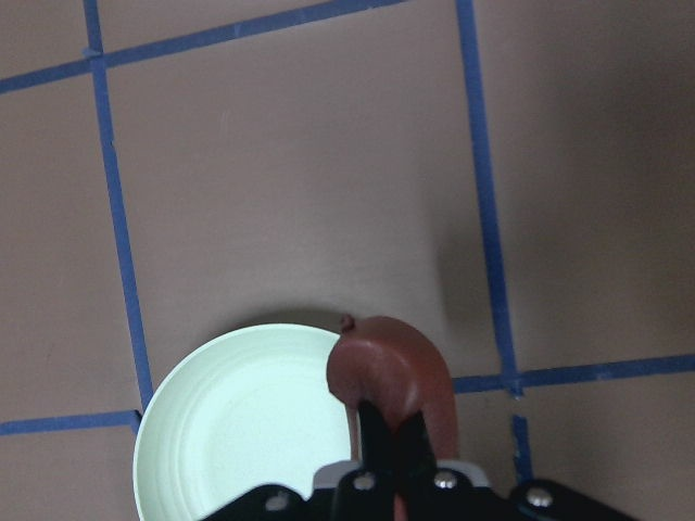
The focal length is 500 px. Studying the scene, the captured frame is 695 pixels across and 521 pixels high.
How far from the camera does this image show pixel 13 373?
36.0 centimetres

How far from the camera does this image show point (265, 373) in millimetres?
324

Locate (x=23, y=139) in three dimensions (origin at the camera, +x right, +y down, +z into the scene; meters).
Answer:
(-0.227, -0.086, 0.349)

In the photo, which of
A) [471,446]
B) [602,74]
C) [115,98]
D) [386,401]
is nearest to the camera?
[386,401]

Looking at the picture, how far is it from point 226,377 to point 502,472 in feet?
0.597

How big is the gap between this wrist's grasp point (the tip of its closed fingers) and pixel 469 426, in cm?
16.8

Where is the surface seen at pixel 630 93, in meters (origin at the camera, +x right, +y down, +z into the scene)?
(0.159, -0.096, 0.286)

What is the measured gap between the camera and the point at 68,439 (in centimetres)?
35.6

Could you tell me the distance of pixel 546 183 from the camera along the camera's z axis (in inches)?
11.64

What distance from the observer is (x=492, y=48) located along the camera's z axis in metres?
0.296

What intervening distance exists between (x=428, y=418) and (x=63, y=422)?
316mm

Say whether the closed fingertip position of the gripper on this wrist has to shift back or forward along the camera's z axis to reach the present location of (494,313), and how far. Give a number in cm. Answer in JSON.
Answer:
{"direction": "forward", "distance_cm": 14.4}

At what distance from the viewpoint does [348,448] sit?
1.044ft

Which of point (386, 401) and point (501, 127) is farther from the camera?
point (501, 127)

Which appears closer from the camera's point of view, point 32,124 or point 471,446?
point 471,446

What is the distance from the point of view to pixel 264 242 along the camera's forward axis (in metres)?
0.326

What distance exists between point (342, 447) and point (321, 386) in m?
0.041

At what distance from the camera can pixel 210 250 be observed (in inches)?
13.07

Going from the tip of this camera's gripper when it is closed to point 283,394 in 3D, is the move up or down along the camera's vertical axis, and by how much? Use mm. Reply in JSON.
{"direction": "down", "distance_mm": 27}

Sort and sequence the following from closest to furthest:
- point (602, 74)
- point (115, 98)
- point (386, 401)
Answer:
1. point (386, 401)
2. point (602, 74)
3. point (115, 98)

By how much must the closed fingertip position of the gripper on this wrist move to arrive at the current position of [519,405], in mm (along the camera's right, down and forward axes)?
(90, 29, 145)

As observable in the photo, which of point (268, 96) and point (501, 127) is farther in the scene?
point (268, 96)

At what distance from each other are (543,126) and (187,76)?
0.225m

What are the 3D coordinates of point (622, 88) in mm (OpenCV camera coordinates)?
(155, -99, 286)

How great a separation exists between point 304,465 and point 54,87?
0.305m

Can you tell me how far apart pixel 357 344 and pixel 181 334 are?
8.64 inches

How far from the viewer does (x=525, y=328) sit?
30.2cm
